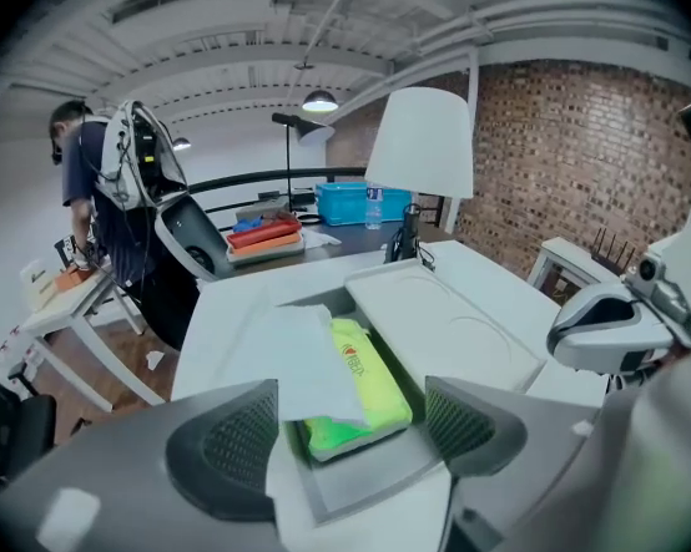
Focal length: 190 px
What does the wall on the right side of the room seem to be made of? It seems to be made of brick.
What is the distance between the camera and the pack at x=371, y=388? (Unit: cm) Around 14.5 centimetres.
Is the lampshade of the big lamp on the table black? No, the big table lamp's shade is white.
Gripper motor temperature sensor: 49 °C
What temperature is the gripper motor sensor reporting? The gripper motor sensor is reporting 49 °C.
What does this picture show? A gripper reaches over a white table holding a bright yellow-green item in a grey container, with a lamp nearby and a person wearing a backpack-like device at another table in the room.
